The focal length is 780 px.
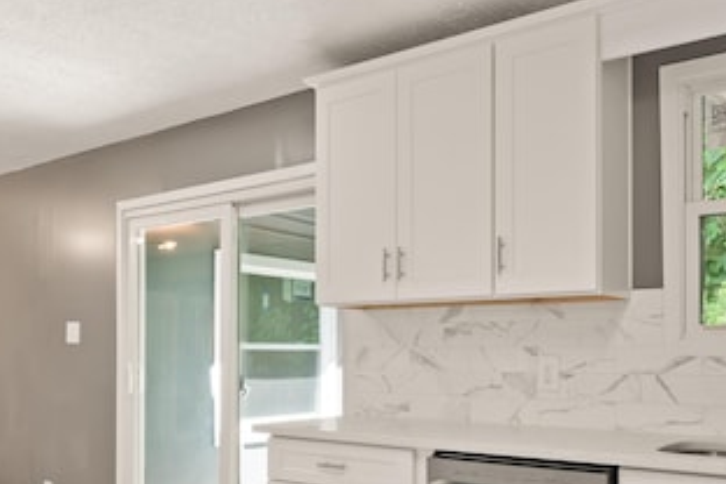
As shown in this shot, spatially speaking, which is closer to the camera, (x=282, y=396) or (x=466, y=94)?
(x=466, y=94)

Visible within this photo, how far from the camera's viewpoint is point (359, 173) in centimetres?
329

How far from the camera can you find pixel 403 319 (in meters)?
3.44

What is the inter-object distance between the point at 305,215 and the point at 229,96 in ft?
2.31

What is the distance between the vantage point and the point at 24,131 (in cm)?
481

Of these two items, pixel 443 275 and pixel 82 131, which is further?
pixel 82 131

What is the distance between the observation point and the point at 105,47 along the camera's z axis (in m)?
3.54

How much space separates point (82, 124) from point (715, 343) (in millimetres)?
3594

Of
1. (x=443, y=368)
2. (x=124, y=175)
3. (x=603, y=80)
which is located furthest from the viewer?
(x=124, y=175)

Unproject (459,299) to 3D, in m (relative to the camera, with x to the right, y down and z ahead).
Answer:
(0.37, 0.22, 2.95)

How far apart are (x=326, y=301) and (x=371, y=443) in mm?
794

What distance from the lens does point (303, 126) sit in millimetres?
3963

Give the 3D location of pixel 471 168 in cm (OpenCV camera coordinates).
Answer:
(41, -26, 295)

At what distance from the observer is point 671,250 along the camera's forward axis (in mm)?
2754

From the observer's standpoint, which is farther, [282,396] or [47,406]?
[47,406]

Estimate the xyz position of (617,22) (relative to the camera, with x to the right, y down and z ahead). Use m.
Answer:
(0.86, -0.73, 2.70)

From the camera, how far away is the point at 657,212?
281 cm

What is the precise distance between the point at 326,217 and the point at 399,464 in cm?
117

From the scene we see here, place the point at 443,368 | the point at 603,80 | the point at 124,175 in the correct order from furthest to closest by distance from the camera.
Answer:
the point at 124,175 → the point at 443,368 → the point at 603,80

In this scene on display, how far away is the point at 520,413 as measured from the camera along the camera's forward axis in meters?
3.03

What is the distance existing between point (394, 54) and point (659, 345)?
1.53m

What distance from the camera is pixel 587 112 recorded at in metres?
2.70

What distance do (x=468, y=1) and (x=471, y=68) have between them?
250 millimetres
